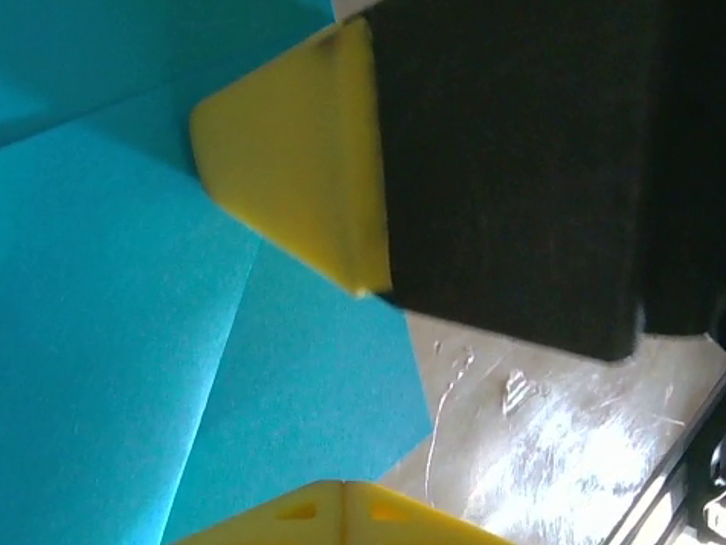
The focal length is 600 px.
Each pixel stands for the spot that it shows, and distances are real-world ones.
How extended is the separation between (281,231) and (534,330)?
3.7 cm

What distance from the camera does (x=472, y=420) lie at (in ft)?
0.543

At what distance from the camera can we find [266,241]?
0.365 feet

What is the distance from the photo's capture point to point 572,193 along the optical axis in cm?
7.1

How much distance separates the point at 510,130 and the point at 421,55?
13 millimetres

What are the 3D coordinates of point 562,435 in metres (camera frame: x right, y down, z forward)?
(0.067, 0.055, 0.203)

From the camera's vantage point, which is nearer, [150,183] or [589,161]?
[589,161]

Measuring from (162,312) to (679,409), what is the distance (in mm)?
257

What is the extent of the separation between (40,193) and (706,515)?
0.341 meters

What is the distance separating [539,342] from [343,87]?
4.1 cm

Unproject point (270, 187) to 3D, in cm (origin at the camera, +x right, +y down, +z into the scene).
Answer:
(-1.3, -1.2, 8.3)

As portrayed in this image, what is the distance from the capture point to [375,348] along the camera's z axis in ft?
0.445

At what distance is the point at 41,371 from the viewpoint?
8.7cm

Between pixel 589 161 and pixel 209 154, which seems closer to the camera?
pixel 589 161

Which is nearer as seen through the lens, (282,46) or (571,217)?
(571,217)

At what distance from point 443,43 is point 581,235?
28 mm

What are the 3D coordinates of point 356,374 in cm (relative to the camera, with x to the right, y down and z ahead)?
(-0.2, 2.3, 13.3)

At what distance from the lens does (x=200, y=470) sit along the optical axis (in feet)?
0.357

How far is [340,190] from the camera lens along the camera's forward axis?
0.241ft

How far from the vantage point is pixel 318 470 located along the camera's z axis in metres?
0.130

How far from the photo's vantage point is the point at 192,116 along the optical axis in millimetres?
92
